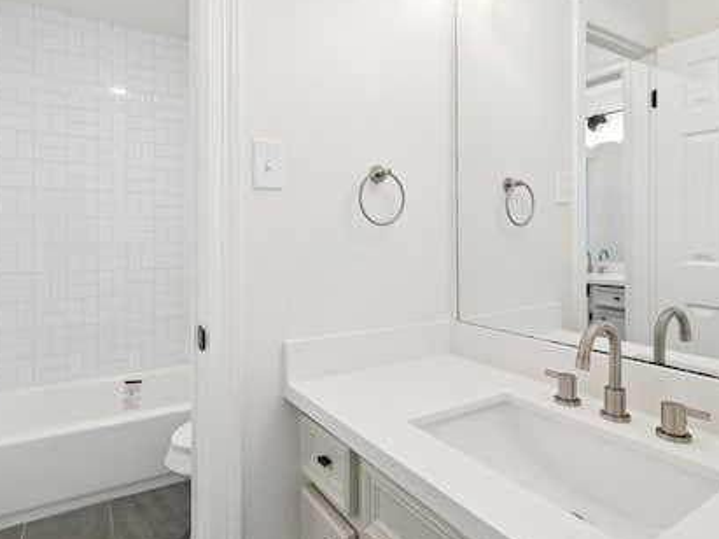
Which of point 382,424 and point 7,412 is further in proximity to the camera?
point 7,412

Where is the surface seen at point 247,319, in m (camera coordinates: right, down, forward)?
(-0.27, 0.12, 1.04)

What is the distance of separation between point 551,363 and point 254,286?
0.75 metres

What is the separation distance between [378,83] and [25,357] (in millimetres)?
2507

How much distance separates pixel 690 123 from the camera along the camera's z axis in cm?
90

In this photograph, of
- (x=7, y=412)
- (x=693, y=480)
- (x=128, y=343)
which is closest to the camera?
(x=693, y=480)

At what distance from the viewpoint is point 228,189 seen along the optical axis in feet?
3.23

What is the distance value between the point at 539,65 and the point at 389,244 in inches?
25.3

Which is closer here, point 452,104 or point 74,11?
point 452,104

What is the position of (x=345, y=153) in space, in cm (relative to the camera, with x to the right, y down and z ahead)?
(-4, -31, 116)

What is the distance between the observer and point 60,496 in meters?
1.89

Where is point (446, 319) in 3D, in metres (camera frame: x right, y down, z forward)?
(0.27, 0.15, 1.40)

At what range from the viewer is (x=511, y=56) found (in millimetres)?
1276

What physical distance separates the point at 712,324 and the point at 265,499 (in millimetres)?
1037

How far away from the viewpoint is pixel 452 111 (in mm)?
1378

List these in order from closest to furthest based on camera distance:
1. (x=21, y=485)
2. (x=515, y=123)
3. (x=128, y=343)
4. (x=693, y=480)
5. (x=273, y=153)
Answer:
(x=693, y=480)
(x=273, y=153)
(x=515, y=123)
(x=21, y=485)
(x=128, y=343)

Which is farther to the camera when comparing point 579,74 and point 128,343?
point 128,343

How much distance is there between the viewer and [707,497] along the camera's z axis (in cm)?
73

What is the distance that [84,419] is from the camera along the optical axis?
254 centimetres

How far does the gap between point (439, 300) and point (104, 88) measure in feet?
8.12

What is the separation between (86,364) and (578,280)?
2.70m

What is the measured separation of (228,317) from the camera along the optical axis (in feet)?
3.28

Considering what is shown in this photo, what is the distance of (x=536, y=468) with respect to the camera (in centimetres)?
99
